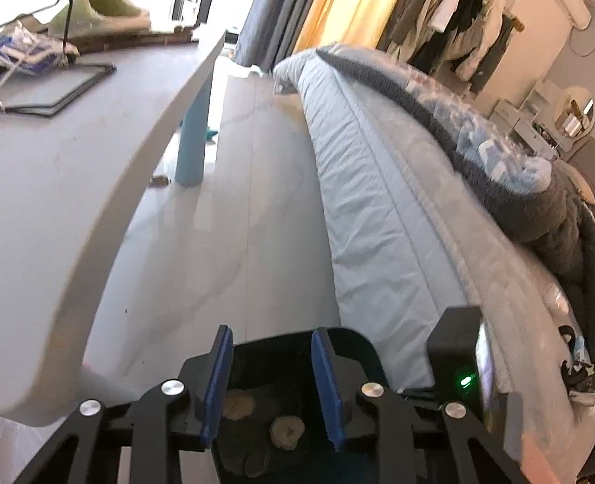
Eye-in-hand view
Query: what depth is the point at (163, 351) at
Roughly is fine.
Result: From the look of it, the point at (163, 351) is 49 cm from the camera.
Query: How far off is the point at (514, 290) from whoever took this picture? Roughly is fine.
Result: From the viewpoint of this photo, the point at (514, 290) is 27 cm away.
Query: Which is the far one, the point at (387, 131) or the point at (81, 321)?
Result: Between the point at (387, 131) and the point at (81, 321), the one lying at greater depth is the point at (387, 131).
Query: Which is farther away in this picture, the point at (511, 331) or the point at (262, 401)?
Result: Of the point at (511, 331) and the point at (262, 401), the camera is farther from the point at (262, 401).
